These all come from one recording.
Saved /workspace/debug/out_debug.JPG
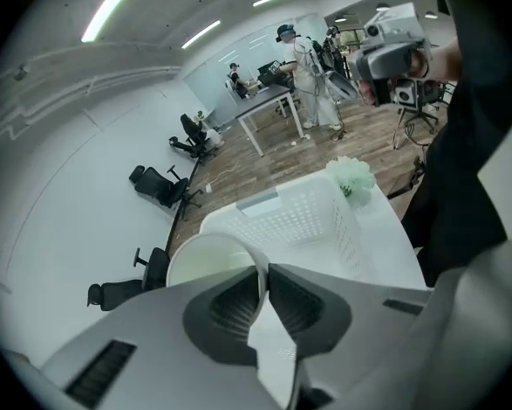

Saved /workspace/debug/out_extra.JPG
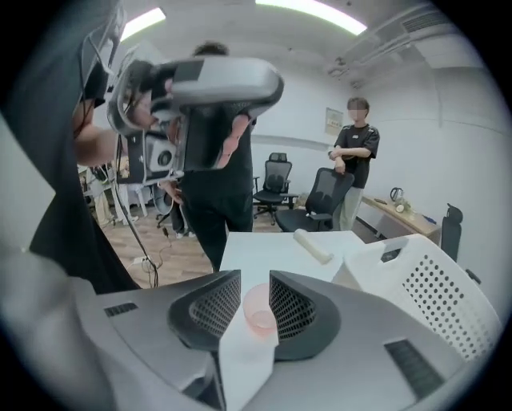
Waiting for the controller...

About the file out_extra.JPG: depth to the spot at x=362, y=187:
1.0 metres
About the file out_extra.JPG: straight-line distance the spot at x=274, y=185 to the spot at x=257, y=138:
0.9 metres
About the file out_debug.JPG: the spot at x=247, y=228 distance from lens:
0.3 metres
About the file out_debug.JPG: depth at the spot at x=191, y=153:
3.1 metres
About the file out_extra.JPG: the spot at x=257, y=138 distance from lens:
2.1 metres
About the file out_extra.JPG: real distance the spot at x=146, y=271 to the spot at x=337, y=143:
2.5 metres
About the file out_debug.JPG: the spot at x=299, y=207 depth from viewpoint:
0.2 metres
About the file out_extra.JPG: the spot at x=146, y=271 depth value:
1.0 metres
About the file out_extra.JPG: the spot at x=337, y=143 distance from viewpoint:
1.1 metres
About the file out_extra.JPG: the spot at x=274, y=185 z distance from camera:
2.2 metres
